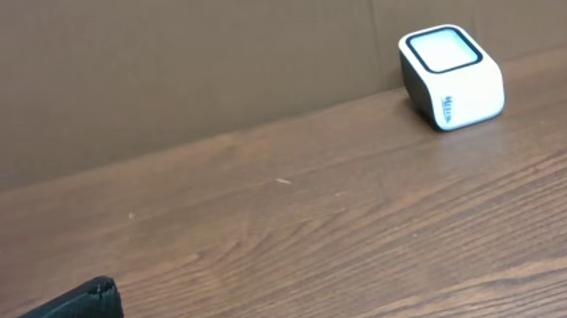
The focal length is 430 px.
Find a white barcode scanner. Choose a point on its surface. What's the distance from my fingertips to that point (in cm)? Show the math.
Where the fingertips would meet: at (340, 302), depth ≈ 9.5 cm
White barcode scanner: at (450, 72), depth ≈ 49.1 cm
Ahead = object depth - fingertip depth = 49.1 - 9.5 = 39.6 cm
Right of the fingertips ≈ 12.1 cm
Down from the fingertips ≈ -12.1 cm
Distance = √(ahead² + right² + down²) = √(39.6² + 12.1² + (-12.1)²) = 43.1 cm
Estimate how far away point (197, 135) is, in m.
0.643
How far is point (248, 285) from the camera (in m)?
0.351
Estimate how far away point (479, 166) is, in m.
0.434
